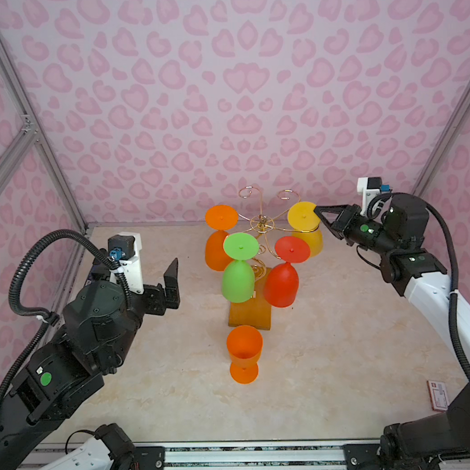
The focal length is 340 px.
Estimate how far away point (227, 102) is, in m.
0.933
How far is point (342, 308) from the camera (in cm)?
100.7
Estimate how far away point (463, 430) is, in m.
0.459
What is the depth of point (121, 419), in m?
0.818
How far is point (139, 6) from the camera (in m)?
0.766
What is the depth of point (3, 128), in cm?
85.0
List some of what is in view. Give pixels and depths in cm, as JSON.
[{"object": "wooden rack base", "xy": [254, 311], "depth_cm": 98.3}]
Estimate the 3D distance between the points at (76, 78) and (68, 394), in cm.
80.7
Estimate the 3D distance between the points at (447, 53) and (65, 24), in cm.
93.0
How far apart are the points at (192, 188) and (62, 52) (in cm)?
50.9
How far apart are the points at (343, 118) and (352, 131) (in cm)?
5.6
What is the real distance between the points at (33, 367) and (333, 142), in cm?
95.9
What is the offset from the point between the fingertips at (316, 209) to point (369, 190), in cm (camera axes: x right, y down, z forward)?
9.4, -3.2, -6.4
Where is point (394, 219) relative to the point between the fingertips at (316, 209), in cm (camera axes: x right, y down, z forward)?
9.8, 3.7, -16.0
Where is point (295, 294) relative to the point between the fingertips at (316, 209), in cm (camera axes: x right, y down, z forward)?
-3.9, 19.9, 4.0
